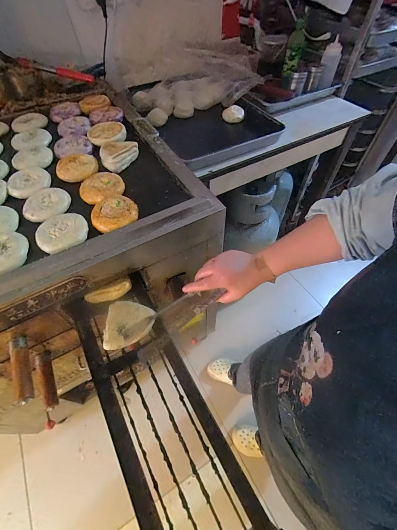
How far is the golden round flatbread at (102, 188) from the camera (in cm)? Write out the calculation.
Edge pixels: (79, 195), (122, 179)
Actual size ≈ 11.0 cm
Size in the image = sqrt((122 - 79)^2 + (195 - 179)^2) = 46 px
Focal length ≈ 250 px
Depth = focal length * actual size / size in the image = 250 * 11.0 / 46 = 59.8 cm
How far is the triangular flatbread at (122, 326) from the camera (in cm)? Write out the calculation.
Edge pixels: (105, 322), (154, 322)
Actual size ≈ 10.6 cm
Size in the image = 154 - 105 = 49 px
Depth = focal length * actual size / size in the image = 250 * 10.6 / 49 = 54.1 cm
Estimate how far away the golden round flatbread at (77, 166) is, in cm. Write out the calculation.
Edge pixels: (55, 168), (98, 168)
Actual size ≈ 11.3 cm
Size in the image = 98 - 55 = 43 px
Depth = focal length * actual size / size in the image = 250 * 11.3 / 43 = 65.7 cm
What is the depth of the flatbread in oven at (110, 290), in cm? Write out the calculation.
Edge pixels: (87, 302), (131, 282)
Actual size ≈ 11.5 cm
Size in the image = sqrt((131 - 87)^2 + (302 - 282)^2) = 48 px
Depth = focal length * actual size / size in the image = 250 * 11.5 / 48 = 59.9 cm
